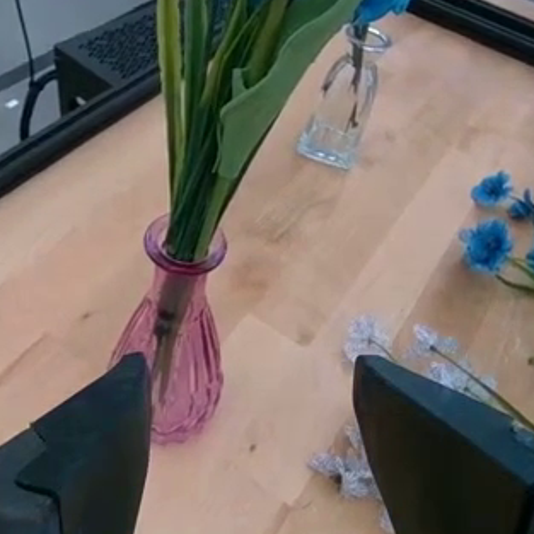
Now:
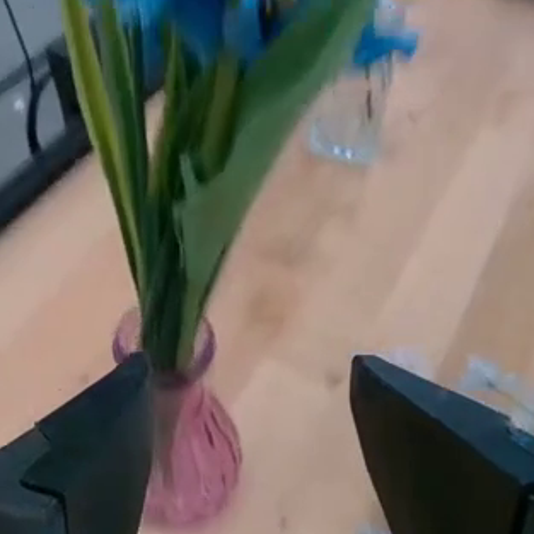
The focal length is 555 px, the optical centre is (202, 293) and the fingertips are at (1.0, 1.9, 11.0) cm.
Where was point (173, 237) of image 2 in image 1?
[214, 138]
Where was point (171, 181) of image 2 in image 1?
[215, 94]
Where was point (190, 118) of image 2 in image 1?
[239, 42]
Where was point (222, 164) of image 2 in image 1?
[266, 70]
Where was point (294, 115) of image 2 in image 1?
[326, 33]
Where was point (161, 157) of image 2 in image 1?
[210, 74]
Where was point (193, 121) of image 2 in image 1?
[241, 45]
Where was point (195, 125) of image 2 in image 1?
[247, 45]
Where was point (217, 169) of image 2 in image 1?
[261, 75]
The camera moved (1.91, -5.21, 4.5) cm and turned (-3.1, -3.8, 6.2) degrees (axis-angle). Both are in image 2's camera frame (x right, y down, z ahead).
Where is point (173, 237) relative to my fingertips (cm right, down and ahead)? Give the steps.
Match in image 1: (214, 138)
Lens distortion: small
Without the rotation = (214, 138) rotated by (3.1, 3.8, -6.2) degrees = (233, 102)
Shift in y = 102 - 237 = -135 px
Pixels from centre = 102 - 293 = -191 px
Depth = (focal length * move down - pixels from centre * move ahead) / shift = (555 * (-5.21) - (-191) * 4.5) / (-135) = (-2891.55 - (-859.5)) / (-135) = -2032.05 / (-135) = 15.1 cm
Right of the camera = (x - centre x) * depth / focal length = (173 - 202) * 15.1 / 555 = -0.8 cm
Down from the camera = (y - centre y) * depth / focal length = (237 - 293) * 15.1 / 555 = -1.5 cm
Offset = (right, down, depth) - fingertips = (-0.8, -1.5, 15.1) - (1.0, 1.9, 11.0) = (-1.8, -3.4, 4.1) cm
Between the fingers? no
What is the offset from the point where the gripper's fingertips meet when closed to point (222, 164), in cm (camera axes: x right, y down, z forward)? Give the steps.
Match in image 1: (266, 70)
Lens distortion: small
Without the rotation = (266, 70) rotated by (3.1, 3.8, -6.2) degrees = (279, 24)
Shift in y = 24 - 164 = -140 px
Pixels from centre = 24 - 293 = -269 px
Depth = (focal length * move down - pixels from centre * move ahead) / shift = (555 * (-5.21) - (-269) * 4.5) / (-140) = (-2891.55 - (-1210.5)) / (-140) = -1681.05 / (-140) = 12.0 cm
Right of the camera = (x - centre x) * depth / focal length = (222 - 202) * 12.0 / 555 = 0.4 cm
Down from the camera = (y - centre y) * depth / focal length = (164 - 293) * 12.0 / 555 = -2.8 cm
Offset = (right, down, depth) - fingertips = (0.4, -2.8, 12.0) - (1.0, 1.9, 11.0) = (-0.6, -4.7, 1.0) cm
Between the fingers? no
